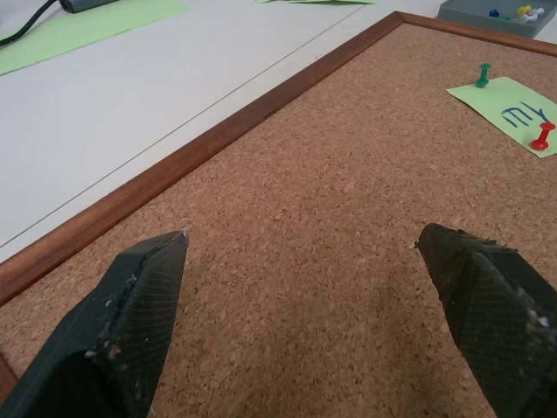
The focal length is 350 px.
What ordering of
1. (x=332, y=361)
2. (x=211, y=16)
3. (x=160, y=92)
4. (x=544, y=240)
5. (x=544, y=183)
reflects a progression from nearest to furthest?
(x=332, y=361) → (x=544, y=240) → (x=544, y=183) → (x=160, y=92) → (x=211, y=16)

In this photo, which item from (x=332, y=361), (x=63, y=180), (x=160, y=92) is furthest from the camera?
(x=160, y=92)

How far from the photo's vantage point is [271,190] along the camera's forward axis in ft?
0.544

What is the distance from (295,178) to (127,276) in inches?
4.44

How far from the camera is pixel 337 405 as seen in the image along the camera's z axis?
0.102m

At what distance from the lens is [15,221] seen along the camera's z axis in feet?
0.562

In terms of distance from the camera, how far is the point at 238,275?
0.440 feet

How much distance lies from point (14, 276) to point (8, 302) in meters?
0.010

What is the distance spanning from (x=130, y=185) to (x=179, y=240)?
0.084 m

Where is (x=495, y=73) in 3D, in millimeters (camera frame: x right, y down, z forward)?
(154, -96, 242)

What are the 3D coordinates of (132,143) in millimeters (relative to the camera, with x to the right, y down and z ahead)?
(-91, -41, 214)

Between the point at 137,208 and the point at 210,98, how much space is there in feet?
0.391

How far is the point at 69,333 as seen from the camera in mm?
58

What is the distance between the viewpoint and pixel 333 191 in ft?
0.539

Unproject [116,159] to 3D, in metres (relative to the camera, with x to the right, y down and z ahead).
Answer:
(-0.096, -0.029, 0.203)

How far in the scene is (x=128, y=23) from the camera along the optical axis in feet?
1.189

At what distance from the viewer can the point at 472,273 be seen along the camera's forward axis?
0.076m

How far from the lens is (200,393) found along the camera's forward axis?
0.345 ft

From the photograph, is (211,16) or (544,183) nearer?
(544,183)

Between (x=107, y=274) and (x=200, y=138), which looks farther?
(x=200, y=138)

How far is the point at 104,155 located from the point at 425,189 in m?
0.182

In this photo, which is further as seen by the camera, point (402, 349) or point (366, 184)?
point (366, 184)

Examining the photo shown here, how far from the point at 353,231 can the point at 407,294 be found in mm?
34
